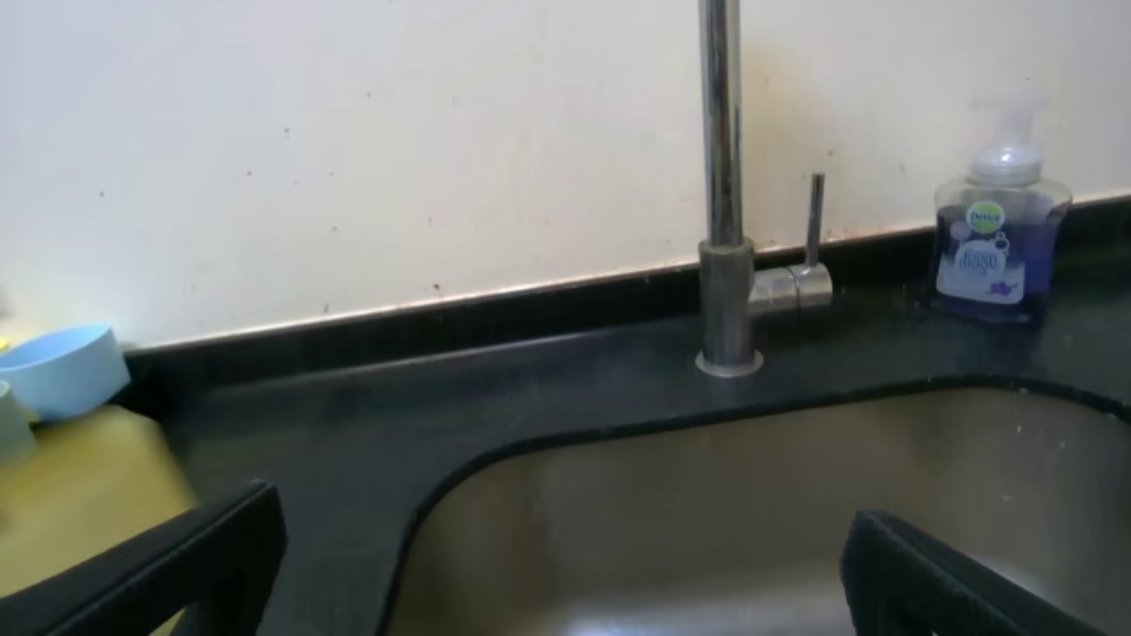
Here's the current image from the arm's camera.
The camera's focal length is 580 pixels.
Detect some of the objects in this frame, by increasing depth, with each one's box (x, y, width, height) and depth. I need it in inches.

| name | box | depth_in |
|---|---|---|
| metal faucet | [696, 0, 136, 378] | 15.9 |
| metal sink | [387, 389, 744, 247] | 16.8 |
| light blue bowl | [0, 325, 129, 95] | 17.0 |

